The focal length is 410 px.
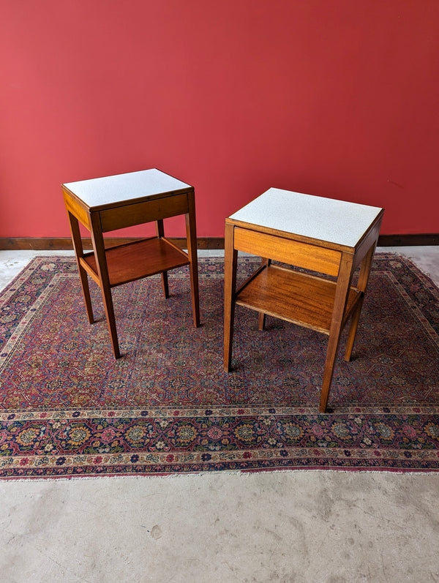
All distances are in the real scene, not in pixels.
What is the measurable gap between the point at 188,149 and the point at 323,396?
75.9 inches

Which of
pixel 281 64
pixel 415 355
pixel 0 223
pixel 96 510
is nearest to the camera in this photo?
pixel 96 510

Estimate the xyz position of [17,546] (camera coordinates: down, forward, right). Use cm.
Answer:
(83, 132, -66)

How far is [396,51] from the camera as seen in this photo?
99.3 inches

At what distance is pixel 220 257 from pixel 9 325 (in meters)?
1.47

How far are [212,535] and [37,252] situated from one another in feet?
8.19

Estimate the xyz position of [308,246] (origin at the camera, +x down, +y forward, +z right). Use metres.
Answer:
(-0.16, 1.45, 0.32)

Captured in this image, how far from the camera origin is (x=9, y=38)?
250cm

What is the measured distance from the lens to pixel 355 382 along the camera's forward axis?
192 cm

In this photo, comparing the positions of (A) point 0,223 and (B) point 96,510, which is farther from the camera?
(A) point 0,223

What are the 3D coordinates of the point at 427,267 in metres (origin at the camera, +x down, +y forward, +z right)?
(-0.17, 2.90, 1.48)

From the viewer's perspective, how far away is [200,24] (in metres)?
2.45

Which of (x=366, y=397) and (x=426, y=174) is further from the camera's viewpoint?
(x=426, y=174)

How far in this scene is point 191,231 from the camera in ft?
6.59

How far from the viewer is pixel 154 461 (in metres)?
1.57

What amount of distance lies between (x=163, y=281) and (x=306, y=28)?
1.76 metres

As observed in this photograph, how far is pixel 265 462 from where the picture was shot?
156cm

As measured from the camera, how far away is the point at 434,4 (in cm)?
240

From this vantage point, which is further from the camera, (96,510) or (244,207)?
(244,207)

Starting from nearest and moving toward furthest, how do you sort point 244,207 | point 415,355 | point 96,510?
1. point 96,510
2. point 244,207
3. point 415,355

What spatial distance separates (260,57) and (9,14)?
153 centimetres

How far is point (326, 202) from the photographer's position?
5.66 feet

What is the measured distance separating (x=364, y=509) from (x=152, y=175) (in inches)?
67.8
